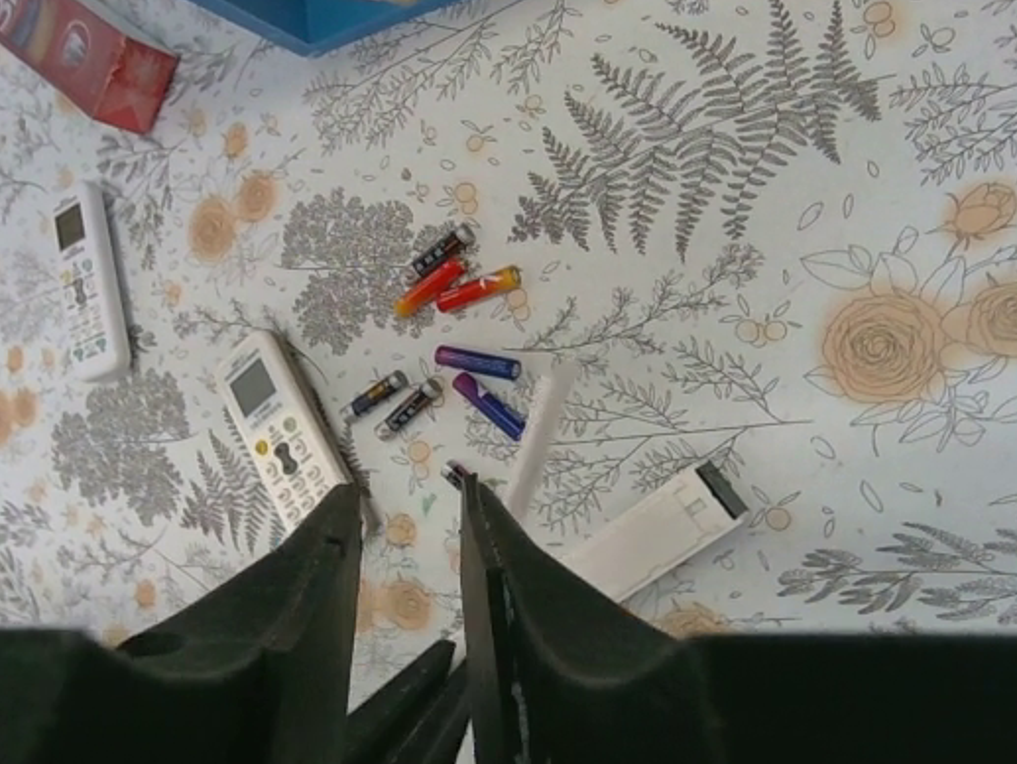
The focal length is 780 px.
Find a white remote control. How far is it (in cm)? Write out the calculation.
Position in the image: (87, 276)
Endpoints: (76, 188), (103, 379)
Apparent size = sqrt((103 - 76)^2 + (379 - 188)^2) = 193 px
Actual size ≈ 13.0 cm
Depth = focal length * actual size / apparent size = 780 * 13.0 / 193 = 52.5 cm
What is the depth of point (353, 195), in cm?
41.7
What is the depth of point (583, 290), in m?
0.35
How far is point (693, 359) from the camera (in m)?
0.33
